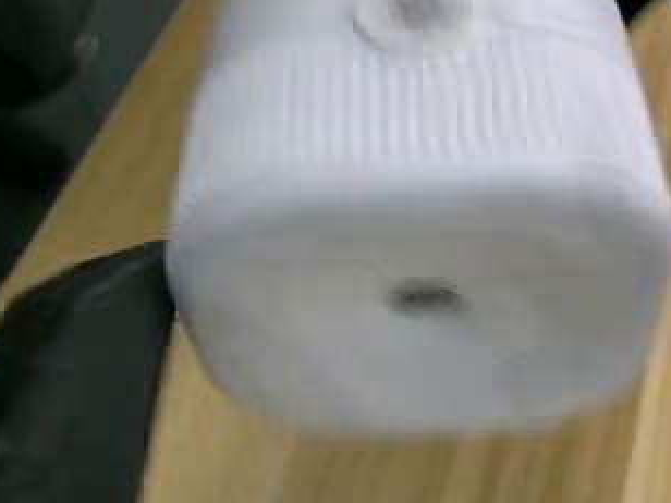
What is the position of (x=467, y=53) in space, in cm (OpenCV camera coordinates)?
(1.4, -2.1, 8.6)

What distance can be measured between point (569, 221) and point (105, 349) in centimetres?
4.4

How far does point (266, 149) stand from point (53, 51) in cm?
54.1

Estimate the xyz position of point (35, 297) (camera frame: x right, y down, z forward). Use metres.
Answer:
(-0.027, 0.004, 0.080)

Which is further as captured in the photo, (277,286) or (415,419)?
(415,419)

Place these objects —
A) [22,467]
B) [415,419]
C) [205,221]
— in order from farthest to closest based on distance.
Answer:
[415,419], [205,221], [22,467]

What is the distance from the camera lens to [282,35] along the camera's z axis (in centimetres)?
9.4

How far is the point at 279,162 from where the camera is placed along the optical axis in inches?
3.29

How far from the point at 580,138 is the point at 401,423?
0.049 meters

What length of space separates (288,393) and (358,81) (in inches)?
1.61

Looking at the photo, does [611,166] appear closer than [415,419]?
Yes

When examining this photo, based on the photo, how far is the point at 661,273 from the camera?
0.279 feet

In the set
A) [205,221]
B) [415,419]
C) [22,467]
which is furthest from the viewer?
[415,419]

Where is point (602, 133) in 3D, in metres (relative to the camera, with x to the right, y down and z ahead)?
(0.026, -0.011, 0.080)

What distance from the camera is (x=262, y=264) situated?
0.288ft

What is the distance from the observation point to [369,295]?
9.2cm

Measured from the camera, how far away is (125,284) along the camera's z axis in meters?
0.087

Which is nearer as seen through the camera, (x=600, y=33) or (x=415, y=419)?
(x=600, y=33)

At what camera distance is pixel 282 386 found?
0.107 metres

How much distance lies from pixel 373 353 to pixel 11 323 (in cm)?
4.0

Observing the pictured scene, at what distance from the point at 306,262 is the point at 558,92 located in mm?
31

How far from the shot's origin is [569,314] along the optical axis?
92 millimetres

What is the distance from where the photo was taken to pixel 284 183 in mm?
82
